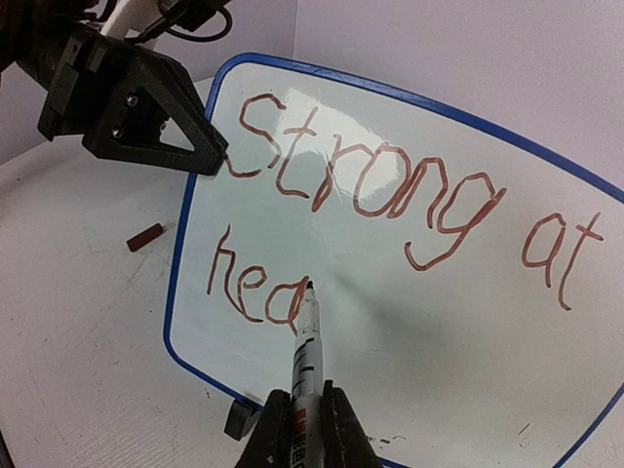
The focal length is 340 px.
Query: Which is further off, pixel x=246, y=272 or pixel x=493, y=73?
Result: pixel x=493, y=73
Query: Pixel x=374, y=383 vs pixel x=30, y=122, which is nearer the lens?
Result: pixel x=374, y=383
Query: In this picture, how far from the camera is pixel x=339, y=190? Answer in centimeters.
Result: 15.9
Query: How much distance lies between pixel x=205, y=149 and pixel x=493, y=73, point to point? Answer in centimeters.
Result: 50.8
